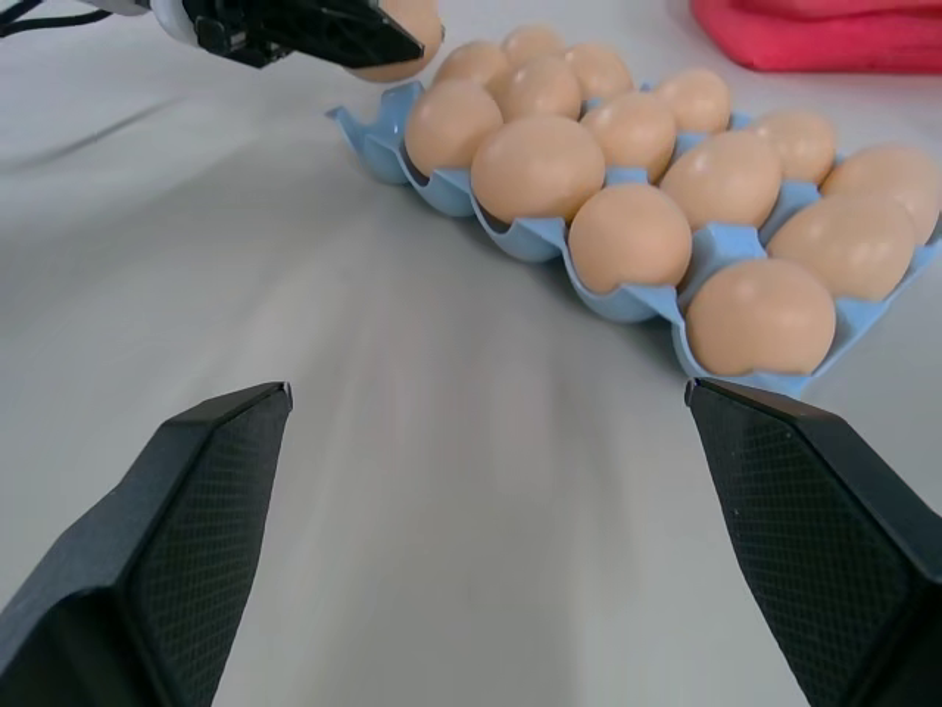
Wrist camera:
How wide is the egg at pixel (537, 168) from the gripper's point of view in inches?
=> Just about 2.0 in.
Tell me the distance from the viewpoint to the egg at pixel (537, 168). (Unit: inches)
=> The depth is 8.4 in.
